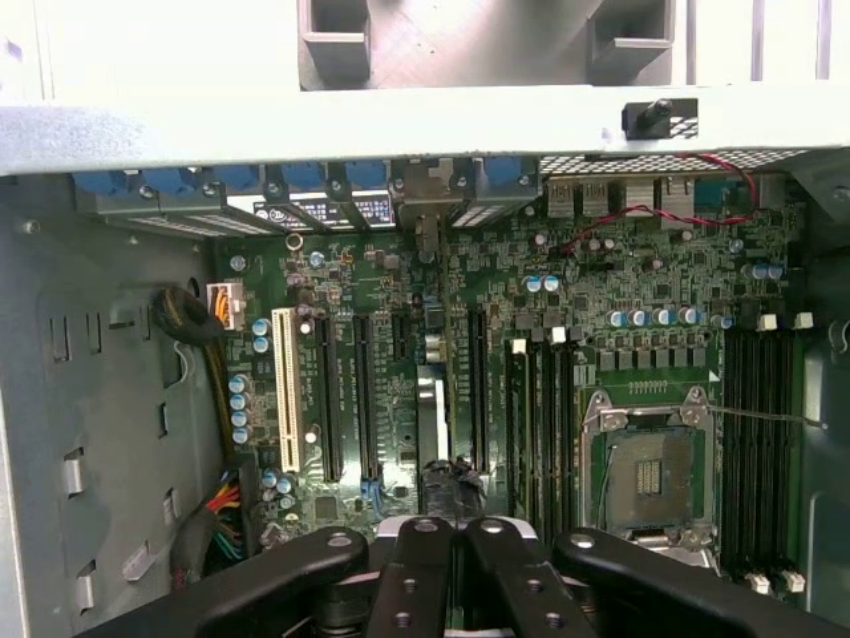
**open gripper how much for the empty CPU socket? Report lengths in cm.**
7.1

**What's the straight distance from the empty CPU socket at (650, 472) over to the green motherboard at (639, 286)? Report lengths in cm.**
10.6

